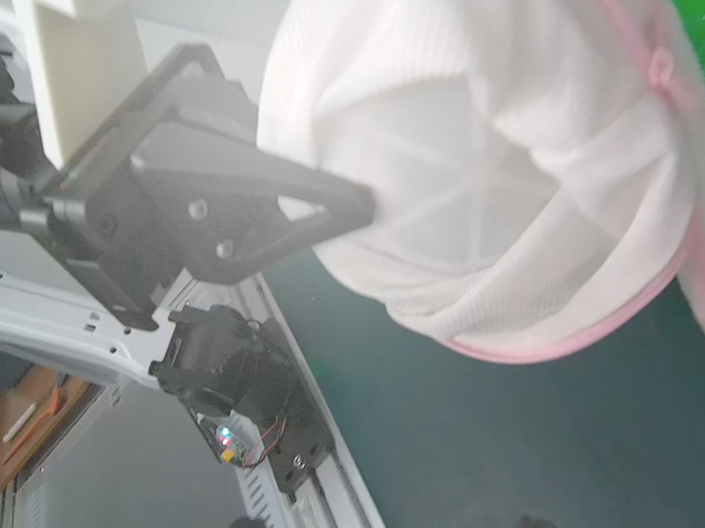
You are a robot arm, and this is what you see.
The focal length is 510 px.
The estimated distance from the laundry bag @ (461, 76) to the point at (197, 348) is 384 millimeters.
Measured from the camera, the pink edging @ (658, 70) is 141 millimeters away.
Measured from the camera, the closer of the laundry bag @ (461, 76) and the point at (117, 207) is the laundry bag @ (461, 76).
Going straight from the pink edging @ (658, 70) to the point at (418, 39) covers 71 millimeters.
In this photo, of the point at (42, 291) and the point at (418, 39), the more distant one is the point at (42, 291).
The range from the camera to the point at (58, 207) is 170 millimeters.
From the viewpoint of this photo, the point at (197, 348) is 463 millimeters away.
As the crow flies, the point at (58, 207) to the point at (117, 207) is 17 millimeters.
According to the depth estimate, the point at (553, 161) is 147 millimeters from the camera.
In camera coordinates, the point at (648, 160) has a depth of 141 millimeters.
